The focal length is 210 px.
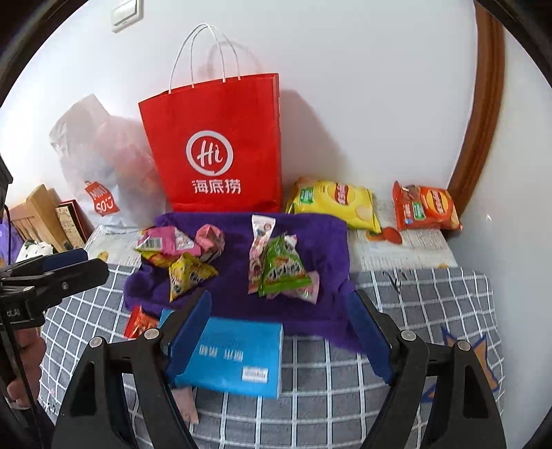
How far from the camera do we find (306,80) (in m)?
0.317

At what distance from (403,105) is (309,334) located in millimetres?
458

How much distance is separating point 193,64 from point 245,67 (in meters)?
0.106

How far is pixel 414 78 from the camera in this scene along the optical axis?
27.5cm

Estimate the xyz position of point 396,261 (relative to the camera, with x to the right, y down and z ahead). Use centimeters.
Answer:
(21.3, 5.0, 34.7)

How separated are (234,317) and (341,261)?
0.574 feet

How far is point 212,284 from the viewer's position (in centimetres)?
31.8

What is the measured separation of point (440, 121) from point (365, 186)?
0.257 metres

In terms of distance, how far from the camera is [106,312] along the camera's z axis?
0.864 ft

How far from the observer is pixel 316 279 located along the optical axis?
1.003 ft

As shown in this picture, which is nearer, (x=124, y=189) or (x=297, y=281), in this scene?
(x=297, y=281)

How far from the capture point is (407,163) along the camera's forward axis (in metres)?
0.418

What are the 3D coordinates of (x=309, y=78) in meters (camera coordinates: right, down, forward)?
(0.054, -0.289, 0.313)

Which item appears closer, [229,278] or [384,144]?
[229,278]

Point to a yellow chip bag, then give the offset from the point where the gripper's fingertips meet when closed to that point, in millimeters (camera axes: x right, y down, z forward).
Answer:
(334, 204), offset (105, -96, 272)

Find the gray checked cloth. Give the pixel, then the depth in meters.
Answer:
[414,311], 0.271 meters

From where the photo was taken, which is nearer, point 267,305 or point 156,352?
point 156,352

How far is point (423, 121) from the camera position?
0.340 m

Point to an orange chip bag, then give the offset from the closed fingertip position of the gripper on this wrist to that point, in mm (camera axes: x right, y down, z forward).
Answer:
[428,207], offset (337, -100, 269)

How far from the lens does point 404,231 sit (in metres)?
0.406
